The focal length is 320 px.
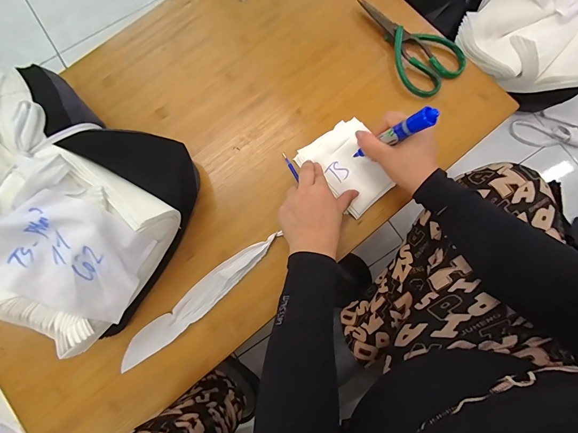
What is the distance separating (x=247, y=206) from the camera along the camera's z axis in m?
0.45

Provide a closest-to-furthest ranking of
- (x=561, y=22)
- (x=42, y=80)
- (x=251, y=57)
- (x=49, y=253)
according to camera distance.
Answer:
(x=49, y=253) → (x=42, y=80) → (x=251, y=57) → (x=561, y=22)

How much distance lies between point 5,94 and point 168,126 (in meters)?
0.18

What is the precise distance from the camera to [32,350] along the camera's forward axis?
0.43 metres

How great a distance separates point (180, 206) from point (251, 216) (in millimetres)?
98

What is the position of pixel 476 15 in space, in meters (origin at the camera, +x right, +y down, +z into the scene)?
(0.352, -0.377, 0.604)

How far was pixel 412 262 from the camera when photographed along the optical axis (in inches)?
17.76

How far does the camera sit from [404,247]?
0.47 m

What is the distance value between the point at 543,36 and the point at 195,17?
24.69 inches

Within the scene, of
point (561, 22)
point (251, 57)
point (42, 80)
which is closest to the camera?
point (42, 80)

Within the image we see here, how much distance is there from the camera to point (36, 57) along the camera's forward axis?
0.76 metres

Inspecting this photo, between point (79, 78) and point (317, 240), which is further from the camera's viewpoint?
point (79, 78)

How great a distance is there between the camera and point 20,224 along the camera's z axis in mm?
312

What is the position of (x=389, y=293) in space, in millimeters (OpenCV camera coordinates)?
(144, 110, 463)

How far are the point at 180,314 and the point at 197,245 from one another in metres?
0.09

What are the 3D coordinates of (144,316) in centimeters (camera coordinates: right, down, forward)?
(-19.2, 13.3, 42.7)

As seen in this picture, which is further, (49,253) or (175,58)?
(175,58)

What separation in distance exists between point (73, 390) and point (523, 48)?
0.91 m

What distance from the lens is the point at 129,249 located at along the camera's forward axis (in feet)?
1.16

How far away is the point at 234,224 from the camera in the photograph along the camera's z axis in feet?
1.47

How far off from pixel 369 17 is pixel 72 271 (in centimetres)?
53.2

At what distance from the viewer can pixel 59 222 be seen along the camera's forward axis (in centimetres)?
32.2

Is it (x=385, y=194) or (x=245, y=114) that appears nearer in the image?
(x=385, y=194)
